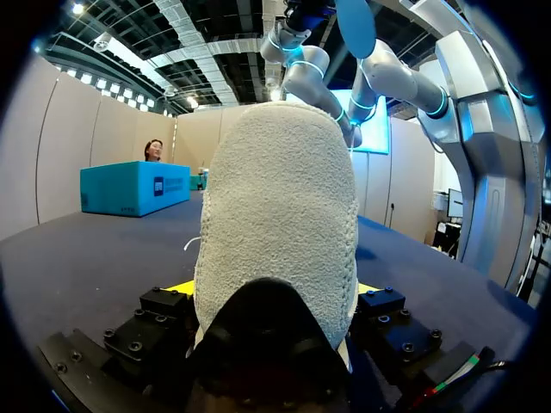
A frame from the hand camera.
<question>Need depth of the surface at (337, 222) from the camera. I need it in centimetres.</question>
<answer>~7.5 centimetres</answer>
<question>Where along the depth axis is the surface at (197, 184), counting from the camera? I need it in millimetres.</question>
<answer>~1795 millimetres</answer>
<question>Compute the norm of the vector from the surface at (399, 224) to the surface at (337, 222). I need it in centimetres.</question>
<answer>~269.1 centimetres</answer>
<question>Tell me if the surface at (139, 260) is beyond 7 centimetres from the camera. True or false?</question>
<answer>true</answer>
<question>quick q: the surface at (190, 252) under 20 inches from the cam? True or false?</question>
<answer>true</answer>
